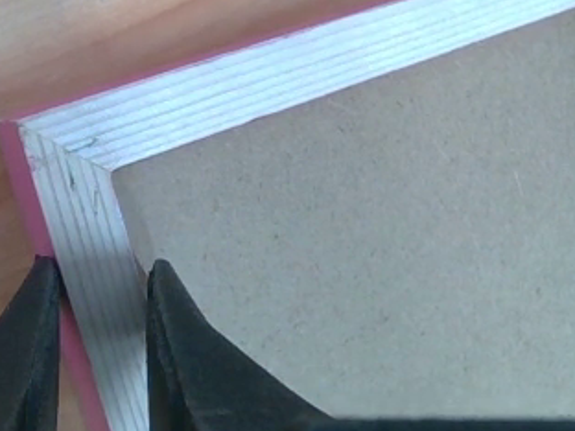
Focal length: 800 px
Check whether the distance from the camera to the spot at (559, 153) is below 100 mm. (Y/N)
N
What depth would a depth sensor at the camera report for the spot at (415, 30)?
183 mm
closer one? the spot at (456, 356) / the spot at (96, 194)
the spot at (96, 194)
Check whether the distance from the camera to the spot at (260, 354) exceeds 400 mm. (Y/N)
N
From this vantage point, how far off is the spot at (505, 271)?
214 mm
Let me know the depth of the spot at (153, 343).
111 mm
